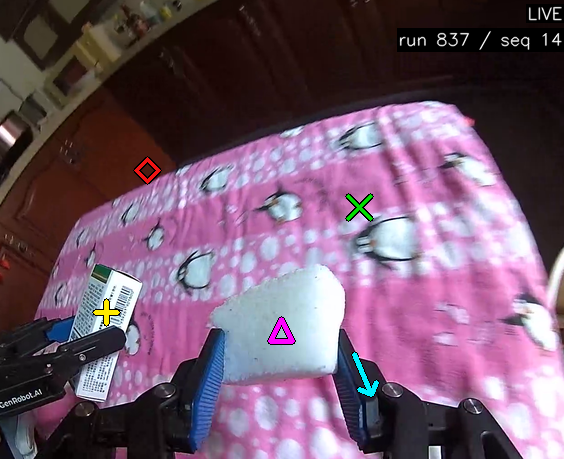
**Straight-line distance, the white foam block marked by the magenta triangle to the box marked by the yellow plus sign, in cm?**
Roughly 15.0 centimeters

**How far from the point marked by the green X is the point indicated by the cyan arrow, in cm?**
Roughly 18.6 centimeters

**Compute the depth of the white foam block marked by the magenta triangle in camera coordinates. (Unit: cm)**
Roughly 10.5 centimeters

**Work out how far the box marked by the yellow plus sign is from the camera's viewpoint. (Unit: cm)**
Roughly 17.4 centimeters

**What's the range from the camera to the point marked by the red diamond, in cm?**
Roughly 132.8 centimeters

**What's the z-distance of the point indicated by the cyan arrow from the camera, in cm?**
Roughly 6.9 centimeters

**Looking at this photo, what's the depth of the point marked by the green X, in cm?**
Roughly 23.8 centimeters

